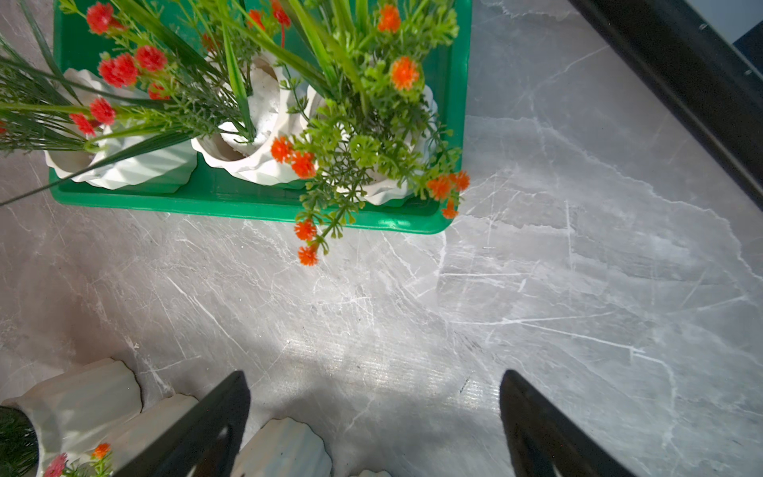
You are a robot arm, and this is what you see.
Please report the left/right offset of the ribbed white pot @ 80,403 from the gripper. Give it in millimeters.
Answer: left 292mm
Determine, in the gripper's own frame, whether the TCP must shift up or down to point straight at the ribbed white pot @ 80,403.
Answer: down
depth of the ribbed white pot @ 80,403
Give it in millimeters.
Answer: 265mm
